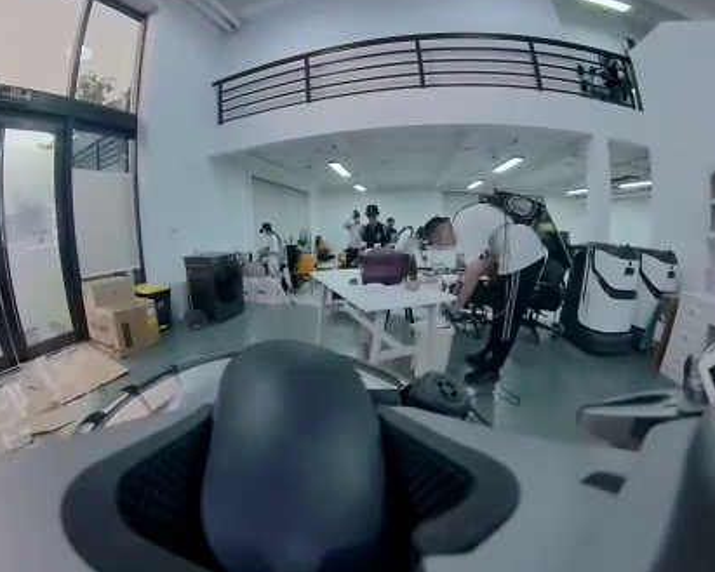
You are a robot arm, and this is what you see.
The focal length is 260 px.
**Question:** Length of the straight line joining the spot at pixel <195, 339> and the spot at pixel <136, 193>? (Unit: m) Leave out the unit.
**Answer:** 2.06

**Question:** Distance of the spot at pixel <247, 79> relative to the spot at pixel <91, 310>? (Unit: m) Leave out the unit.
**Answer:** 3.87

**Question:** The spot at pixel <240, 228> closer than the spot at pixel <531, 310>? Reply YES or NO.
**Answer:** NO.

